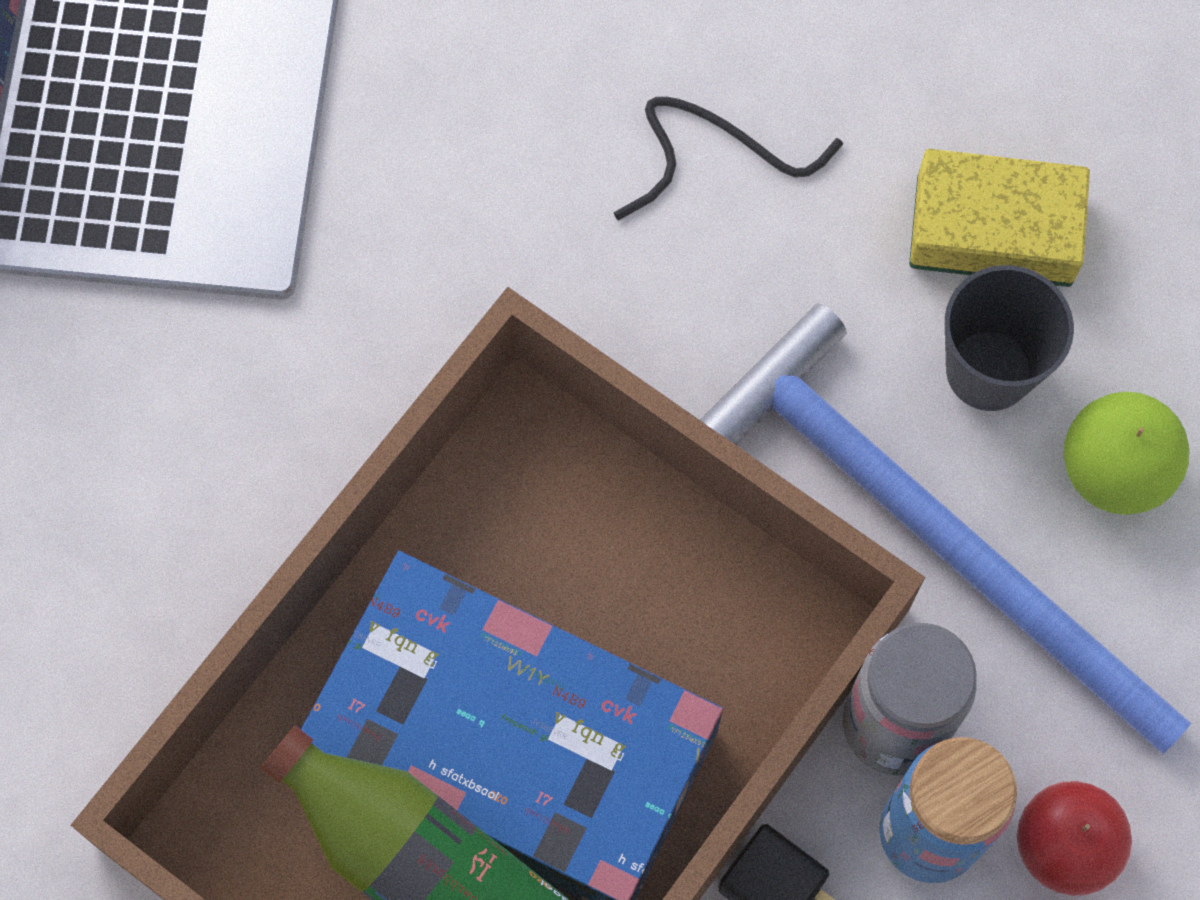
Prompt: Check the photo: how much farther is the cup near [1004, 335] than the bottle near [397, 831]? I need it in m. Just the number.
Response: 0.22

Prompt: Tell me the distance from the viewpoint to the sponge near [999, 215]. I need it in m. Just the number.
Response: 1.52

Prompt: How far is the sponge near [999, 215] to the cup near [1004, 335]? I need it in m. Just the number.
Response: 0.07

